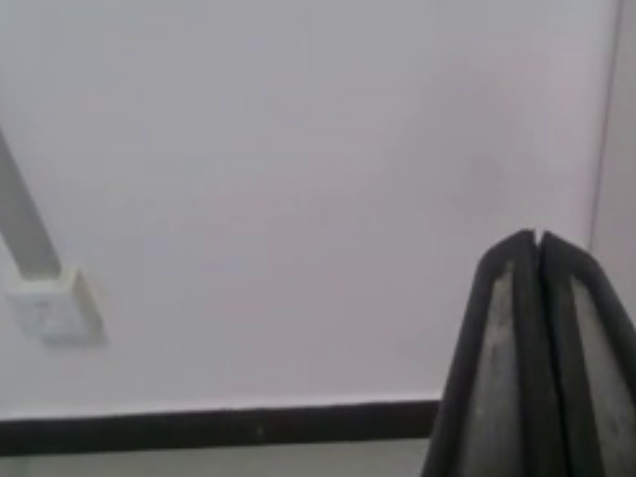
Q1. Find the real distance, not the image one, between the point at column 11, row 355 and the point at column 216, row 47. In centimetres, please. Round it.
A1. 42 cm

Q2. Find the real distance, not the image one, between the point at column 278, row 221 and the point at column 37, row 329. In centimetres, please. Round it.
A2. 26 cm

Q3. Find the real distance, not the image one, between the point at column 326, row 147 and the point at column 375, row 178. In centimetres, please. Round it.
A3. 5 cm

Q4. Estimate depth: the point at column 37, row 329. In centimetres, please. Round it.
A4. 85 cm

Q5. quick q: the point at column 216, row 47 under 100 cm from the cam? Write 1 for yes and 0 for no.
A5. 1

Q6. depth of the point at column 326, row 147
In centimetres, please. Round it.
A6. 71 cm

